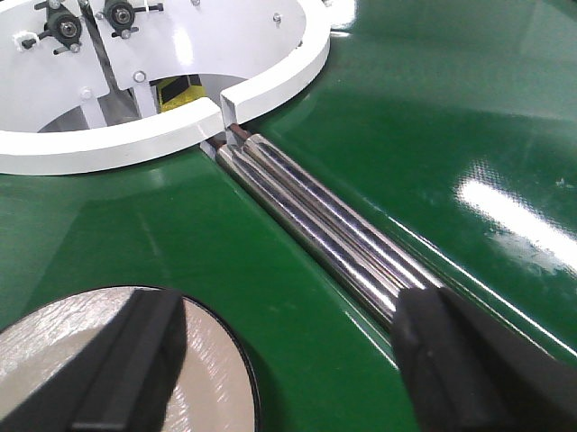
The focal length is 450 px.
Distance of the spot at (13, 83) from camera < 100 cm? yes
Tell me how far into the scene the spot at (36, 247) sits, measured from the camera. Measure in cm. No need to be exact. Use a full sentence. From the viewpoint of this photo, the spot at (36, 247) is 45 cm away.
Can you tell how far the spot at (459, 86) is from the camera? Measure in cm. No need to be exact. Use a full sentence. The z-distance from the camera to the spot at (459, 86) is 64 cm.
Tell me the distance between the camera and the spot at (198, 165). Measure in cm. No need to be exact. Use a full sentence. As far as I can tell, the spot at (198, 165) is 53 cm from the camera.
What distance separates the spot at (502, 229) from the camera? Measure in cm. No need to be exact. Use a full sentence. The spot at (502, 229) lies at roughly 45 cm from the camera.
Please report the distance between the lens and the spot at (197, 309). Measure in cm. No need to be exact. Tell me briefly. The spot at (197, 309) sits 34 cm from the camera.
